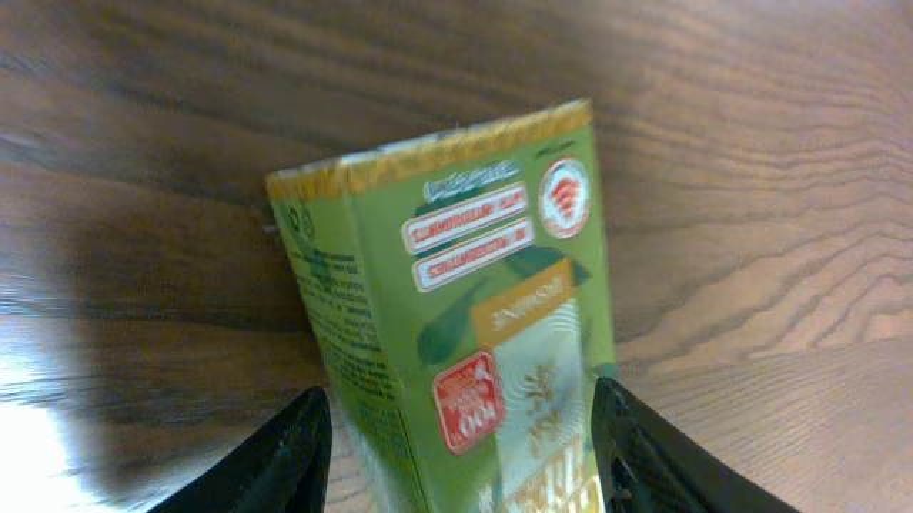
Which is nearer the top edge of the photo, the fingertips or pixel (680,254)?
Pixel (680,254)
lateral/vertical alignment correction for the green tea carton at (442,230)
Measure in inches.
Left 0.0 inches and up 1.7 inches
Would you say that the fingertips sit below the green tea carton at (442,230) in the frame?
Yes
